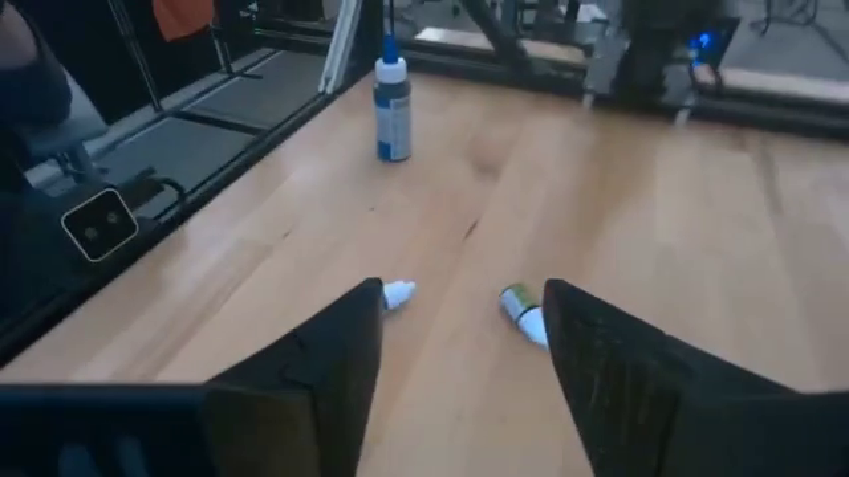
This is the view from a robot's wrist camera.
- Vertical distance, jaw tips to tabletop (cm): 14.8
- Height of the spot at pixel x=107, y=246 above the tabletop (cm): 2.2
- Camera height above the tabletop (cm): 23.6
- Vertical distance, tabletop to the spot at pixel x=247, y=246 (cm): 0.0
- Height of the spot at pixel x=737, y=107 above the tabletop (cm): 1.9
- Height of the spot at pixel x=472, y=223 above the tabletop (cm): 0.0
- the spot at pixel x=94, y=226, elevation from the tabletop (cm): 3.8
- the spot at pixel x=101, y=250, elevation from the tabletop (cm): 2.3
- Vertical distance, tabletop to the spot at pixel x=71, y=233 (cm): 4.3
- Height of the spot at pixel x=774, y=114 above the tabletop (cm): 1.8
